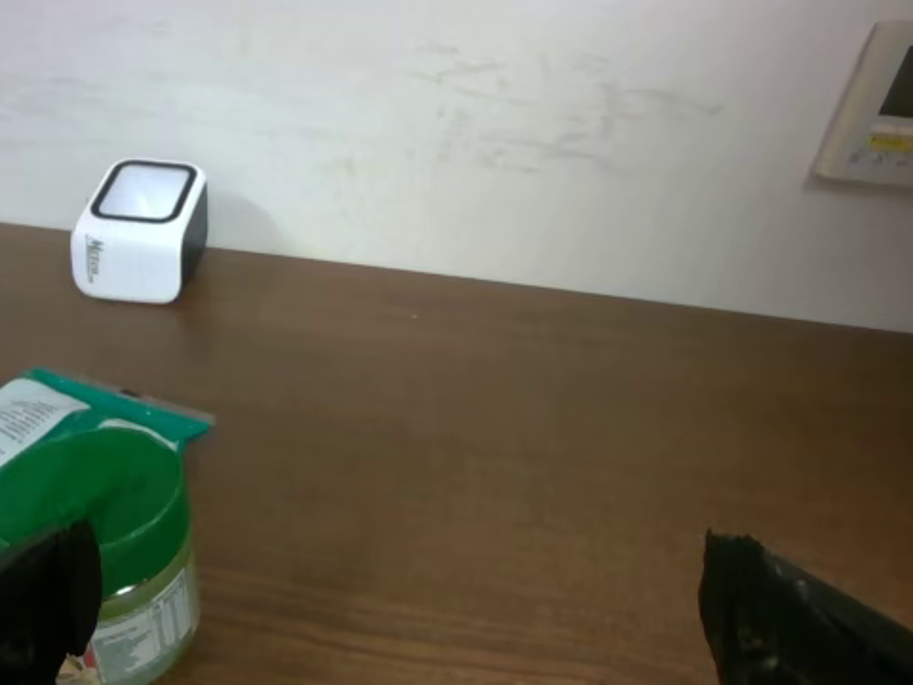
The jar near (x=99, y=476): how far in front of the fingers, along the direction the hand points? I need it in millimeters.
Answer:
Around 112 millimeters forward.
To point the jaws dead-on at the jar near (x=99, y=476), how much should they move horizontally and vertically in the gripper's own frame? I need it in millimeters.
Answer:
It's 105 millimeters to the left and 68 millimeters down in the gripper's frame.
